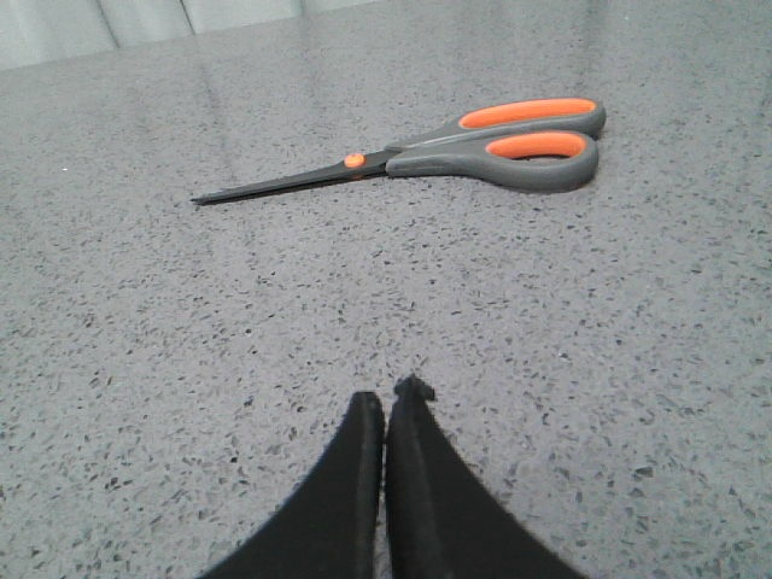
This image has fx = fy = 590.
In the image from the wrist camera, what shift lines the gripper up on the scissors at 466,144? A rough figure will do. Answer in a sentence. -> To point right at the scissors at 466,144, I need to shift 4 cm to the right and 3 cm up.
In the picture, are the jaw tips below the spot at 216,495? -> No.
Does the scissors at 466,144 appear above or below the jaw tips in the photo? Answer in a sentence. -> The scissors at 466,144 appears above the jaw tips in the photo.
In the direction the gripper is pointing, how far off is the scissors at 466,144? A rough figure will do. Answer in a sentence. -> Depth-wise, along the approach, the scissors at 466,144 lies in front of the fingers by 19 cm.
